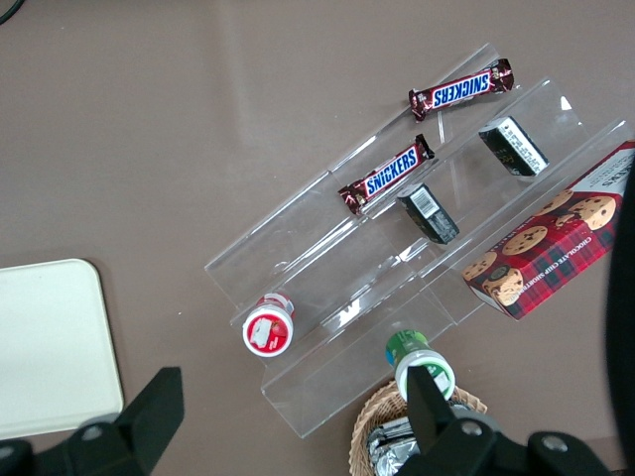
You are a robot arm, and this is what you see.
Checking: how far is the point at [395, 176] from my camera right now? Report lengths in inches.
The point at [395, 176] sits about 19.7 in away.
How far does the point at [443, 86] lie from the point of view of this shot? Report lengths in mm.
Close to 517 mm.
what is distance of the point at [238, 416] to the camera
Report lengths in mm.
599 mm.
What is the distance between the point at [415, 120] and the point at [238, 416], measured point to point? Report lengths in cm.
Around 51.1 cm.
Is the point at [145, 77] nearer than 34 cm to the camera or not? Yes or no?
no
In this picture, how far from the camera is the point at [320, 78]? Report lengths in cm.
The point at [320, 78] sits about 55.8 cm away.
